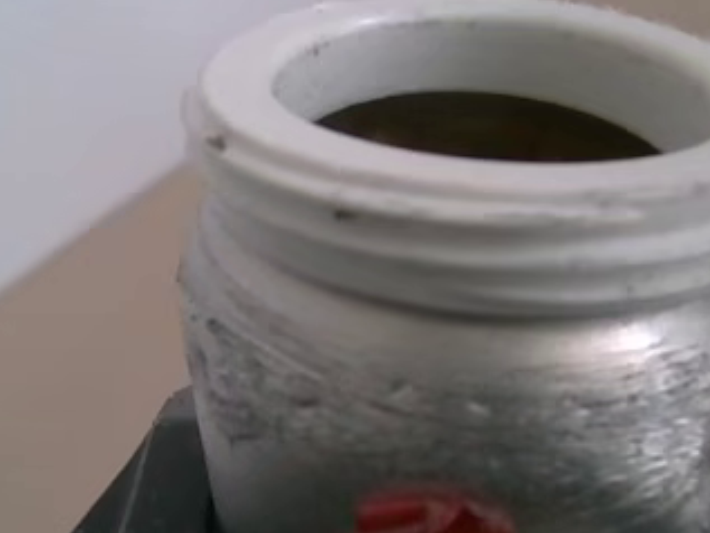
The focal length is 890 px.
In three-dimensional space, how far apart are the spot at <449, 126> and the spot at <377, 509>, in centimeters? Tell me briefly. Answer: Around 3.2 centimeters, point to point.
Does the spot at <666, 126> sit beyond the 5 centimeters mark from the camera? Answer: Yes.
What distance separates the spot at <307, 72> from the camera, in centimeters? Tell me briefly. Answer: About 6.5 centimeters.
